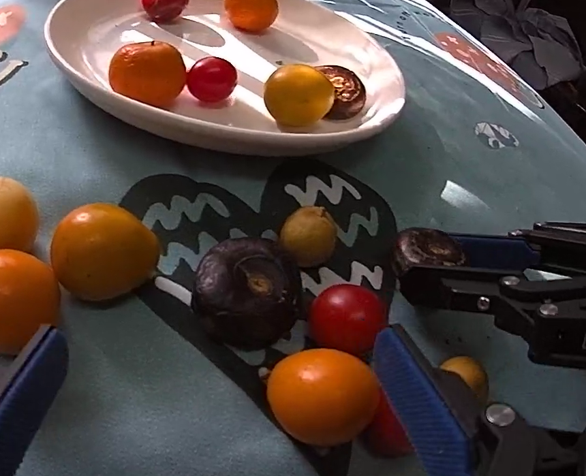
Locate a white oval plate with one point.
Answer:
[357, 129]

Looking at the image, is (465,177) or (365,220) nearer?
(365,220)

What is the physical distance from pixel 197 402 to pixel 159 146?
13.4 centimetres

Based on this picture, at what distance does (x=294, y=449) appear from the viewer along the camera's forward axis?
14.0cm

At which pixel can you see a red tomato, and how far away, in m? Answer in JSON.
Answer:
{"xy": [347, 320], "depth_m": 0.157}

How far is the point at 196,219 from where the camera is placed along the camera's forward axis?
0.191 m

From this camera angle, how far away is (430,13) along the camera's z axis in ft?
1.719

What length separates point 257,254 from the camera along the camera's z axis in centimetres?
16.6

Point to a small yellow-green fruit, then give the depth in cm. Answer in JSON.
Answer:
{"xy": [309, 235], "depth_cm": 18.2}

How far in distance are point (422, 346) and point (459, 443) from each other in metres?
0.121

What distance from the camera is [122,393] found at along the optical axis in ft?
0.436

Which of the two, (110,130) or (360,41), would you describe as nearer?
(110,130)

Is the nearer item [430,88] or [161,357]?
[161,357]

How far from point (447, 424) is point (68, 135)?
21.4 cm

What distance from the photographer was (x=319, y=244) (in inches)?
7.21

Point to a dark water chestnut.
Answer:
(425, 248)

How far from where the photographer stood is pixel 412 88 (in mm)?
349

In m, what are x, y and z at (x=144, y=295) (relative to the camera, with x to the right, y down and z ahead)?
(-0.059, 0.024, 0.161)

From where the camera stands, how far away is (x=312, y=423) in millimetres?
126

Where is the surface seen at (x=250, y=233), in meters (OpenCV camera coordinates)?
(-0.020, -0.002, 0.199)

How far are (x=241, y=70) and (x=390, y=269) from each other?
172 mm
